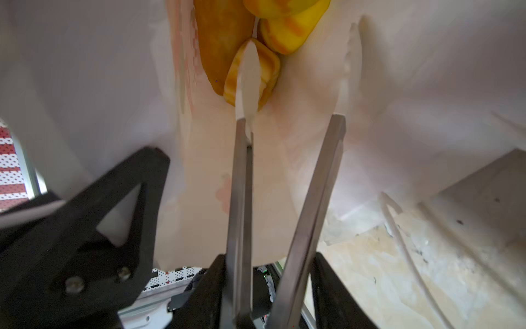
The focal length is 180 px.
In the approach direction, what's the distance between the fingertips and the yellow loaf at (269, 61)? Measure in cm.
Still 19 centimeters.
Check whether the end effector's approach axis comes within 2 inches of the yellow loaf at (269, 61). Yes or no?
No.
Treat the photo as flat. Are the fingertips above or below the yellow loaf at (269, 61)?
In the photo, the fingertips are below the yellow loaf at (269, 61).
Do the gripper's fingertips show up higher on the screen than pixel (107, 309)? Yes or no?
Yes.
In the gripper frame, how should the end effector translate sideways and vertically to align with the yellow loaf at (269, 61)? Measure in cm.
It's 1 centimeter right and 9 centimeters up in the gripper's frame.
